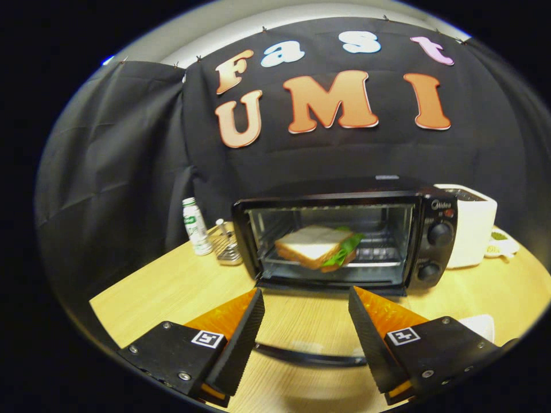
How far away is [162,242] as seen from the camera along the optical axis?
3.004 ft

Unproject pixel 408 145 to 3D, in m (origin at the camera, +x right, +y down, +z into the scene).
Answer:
(0.452, -0.254, 0.505)

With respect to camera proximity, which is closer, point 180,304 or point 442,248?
point 442,248

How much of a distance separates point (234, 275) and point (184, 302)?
138mm

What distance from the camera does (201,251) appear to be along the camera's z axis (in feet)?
1.604

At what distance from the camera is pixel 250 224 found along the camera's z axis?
286 millimetres

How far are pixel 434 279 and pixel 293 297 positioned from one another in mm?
231

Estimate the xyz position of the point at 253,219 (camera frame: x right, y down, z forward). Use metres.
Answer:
(-0.034, 0.024, 0.290)

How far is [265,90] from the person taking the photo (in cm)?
68.9

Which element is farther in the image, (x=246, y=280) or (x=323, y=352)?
(x=246, y=280)

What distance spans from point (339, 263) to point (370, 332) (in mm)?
165

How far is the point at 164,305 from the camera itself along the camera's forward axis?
0.305m

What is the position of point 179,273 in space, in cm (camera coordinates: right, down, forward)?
(-26.4, 19.7, 42.8)

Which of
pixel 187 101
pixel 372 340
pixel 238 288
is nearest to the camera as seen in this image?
pixel 372 340

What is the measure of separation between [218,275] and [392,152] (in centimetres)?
68.5

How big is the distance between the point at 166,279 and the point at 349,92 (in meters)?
0.919

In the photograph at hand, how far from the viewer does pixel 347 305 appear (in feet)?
0.773

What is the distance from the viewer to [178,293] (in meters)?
0.346

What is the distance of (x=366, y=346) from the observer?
0.070m

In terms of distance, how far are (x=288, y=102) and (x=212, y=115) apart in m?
0.439

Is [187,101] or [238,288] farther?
[187,101]

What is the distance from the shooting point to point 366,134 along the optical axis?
0.566 metres

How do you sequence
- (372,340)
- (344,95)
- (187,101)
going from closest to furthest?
(372,340), (344,95), (187,101)
